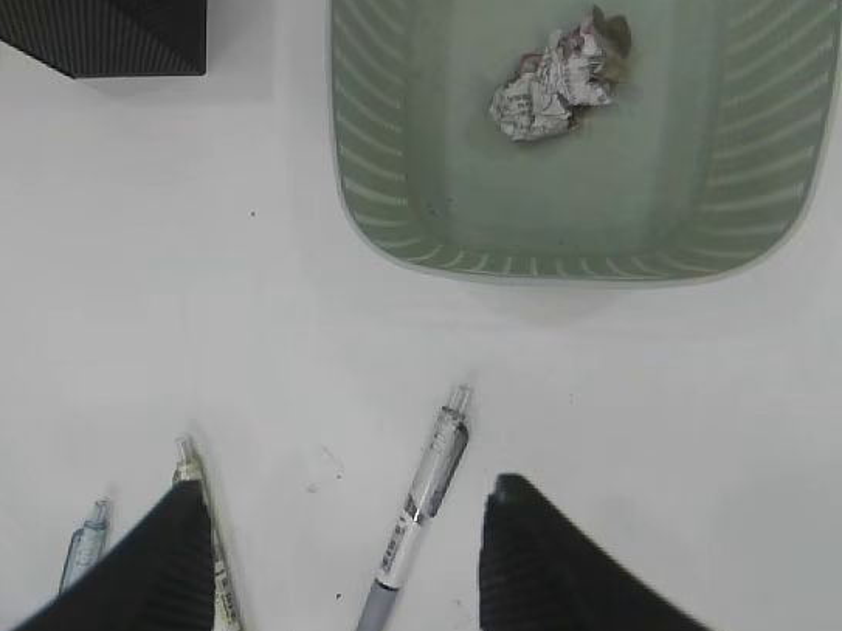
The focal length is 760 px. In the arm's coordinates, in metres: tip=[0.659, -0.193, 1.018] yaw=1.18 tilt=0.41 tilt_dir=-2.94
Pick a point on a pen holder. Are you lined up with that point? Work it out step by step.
Pen holder: pixel (89, 36)
Going straight down, the gripper lands at: (451, 351)
Gap right in the picture ~ -0.141 m
Gap up in the picture ~ 0.130 m
Picture right, in the arm's axes = (cos(yaw), sin(yaw)) = (cos(1.18), sin(1.18)) = (0.381, 0.925)
Picture up, in the arm's axes = (-sin(yaw), cos(yaw)) = (-0.925, 0.381)
Move = gap right * picture right + gap up * picture up = -0.141 * (0.381, 0.925) + 0.130 * (-0.925, 0.381) = (-0.174, -0.081) m
New position = tip + move = (0.659, -0.193) + (-0.174, -0.081) = (0.485, -0.274) m
Length of the move = sqrt((-0.174)**2 + (-0.081)**2) = 0.192 m
Lined up (within 0.02 m)? 0.192 >= 0.02, so no
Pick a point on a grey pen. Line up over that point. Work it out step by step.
Grey pen: pixel (86, 551)
Going straight down, the gripper lands at: (451, 351)
Gap right in the picture ~ -0.177 m
Gap up in the picture ~ -0.100 m
Picture right, in the arm's axes = (cos(yaw), sin(yaw)) = (cos(1.18), sin(1.18)) = (0.381, 0.925)
Picture up, in the arm's axes = (-sin(yaw), cos(yaw)) = (-0.925, 0.381)
Move = gap right * picture right + gap up * picture up = -0.177 * (0.381, 0.925) + (-0.100) * (-0.925, 0.381) = (0.025, -0.202) m
New position = tip + move = (0.659, -0.193) + (0.025, -0.202) = (0.684, -0.395) m
Length of the move = sqrt(0.025**2 + (-0.202)**2) = 0.204 m
Lined up already (within 0.02 m)? 0.204 >= 0.02, so no
